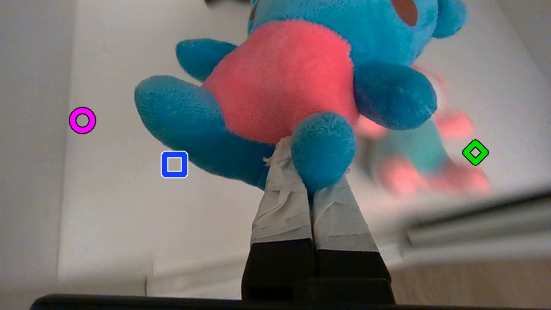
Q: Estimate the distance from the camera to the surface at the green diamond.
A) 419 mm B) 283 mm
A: A) 419 mm
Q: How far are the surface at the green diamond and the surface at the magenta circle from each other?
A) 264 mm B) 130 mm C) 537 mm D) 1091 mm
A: C) 537 mm
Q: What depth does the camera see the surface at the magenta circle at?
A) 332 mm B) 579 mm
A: A) 332 mm
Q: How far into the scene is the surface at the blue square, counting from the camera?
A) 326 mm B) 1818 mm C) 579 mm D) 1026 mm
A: A) 326 mm
